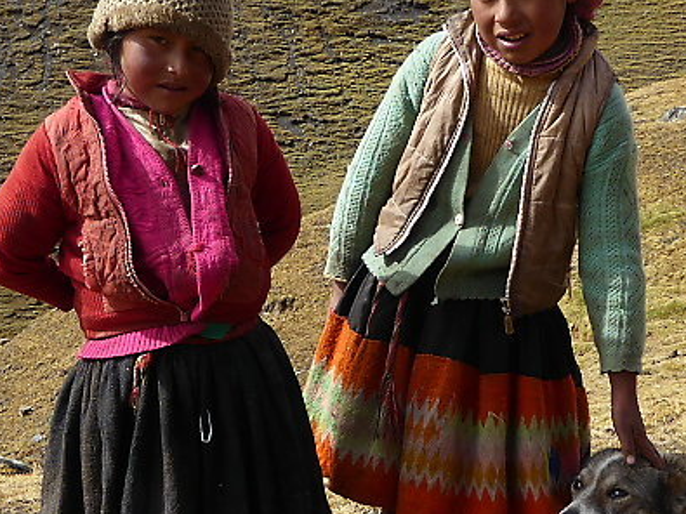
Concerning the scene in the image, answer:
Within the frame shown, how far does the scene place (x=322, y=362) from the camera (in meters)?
4.30

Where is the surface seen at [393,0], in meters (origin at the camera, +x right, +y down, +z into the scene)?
(2.18, -10.81, 49.28)

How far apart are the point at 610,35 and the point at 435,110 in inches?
1707

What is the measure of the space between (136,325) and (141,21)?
0.98 meters

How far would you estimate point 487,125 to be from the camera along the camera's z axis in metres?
3.96

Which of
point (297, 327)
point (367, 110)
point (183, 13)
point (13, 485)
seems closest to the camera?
point (183, 13)

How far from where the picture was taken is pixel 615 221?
385 centimetres

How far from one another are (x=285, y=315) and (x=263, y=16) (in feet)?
107

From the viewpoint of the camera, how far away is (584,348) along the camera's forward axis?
44.2 feet

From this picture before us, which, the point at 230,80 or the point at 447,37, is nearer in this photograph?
the point at 447,37

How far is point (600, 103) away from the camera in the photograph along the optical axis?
3805 mm

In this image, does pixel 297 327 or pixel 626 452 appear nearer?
pixel 626 452

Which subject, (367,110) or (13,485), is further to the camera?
(367,110)

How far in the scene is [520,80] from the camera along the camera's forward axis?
3.89 metres

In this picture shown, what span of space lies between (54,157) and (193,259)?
58 cm

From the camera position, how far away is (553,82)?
3.87 metres

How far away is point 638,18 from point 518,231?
148 feet

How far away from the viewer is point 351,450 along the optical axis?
4110 mm

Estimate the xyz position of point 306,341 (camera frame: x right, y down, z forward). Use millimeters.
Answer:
(-506, 1192, 16095)

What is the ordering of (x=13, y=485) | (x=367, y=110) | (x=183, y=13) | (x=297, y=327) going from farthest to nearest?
1. (x=367, y=110)
2. (x=297, y=327)
3. (x=13, y=485)
4. (x=183, y=13)

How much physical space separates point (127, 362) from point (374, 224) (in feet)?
3.30

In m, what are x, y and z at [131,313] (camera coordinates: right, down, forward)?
(-0.70, 0.19, 3.83)

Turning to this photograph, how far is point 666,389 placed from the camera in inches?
390
